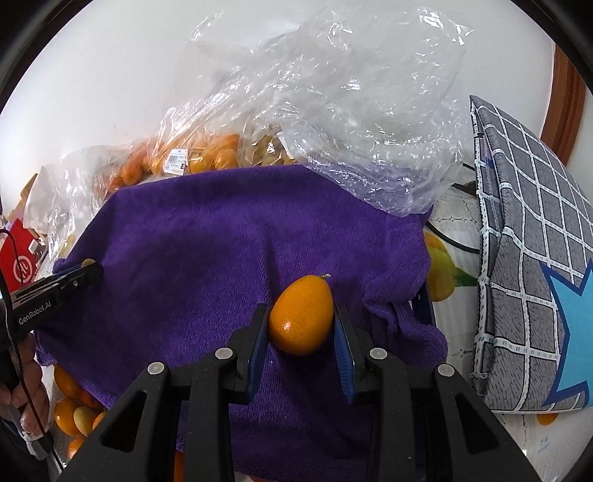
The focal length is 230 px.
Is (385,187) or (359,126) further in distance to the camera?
(359,126)

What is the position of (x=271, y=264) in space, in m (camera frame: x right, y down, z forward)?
(-0.021, 0.008, 0.159)

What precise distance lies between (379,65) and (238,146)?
19.1 cm

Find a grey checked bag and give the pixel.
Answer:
(530, 259)

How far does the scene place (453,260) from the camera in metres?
0.15

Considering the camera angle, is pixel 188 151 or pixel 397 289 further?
pixel 188 151

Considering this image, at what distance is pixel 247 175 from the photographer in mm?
193

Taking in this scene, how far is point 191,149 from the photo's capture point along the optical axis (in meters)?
0.25

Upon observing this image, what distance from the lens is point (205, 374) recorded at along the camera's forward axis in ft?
0.20

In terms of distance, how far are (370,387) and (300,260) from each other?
4.15 inches

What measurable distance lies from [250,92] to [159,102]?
0.630 feet

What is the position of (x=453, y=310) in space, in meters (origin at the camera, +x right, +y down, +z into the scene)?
(0.104, 0.040, 0.127)

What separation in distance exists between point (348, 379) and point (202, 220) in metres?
0.19

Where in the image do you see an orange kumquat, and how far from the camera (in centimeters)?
[301, 314], 9.7 centimeters

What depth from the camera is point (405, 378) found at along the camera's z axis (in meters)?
0.06

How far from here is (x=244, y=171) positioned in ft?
0.63

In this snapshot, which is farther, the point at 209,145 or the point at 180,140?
the point at 180,140

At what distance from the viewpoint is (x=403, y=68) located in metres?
0.12

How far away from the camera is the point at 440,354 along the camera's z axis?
3.10 inches
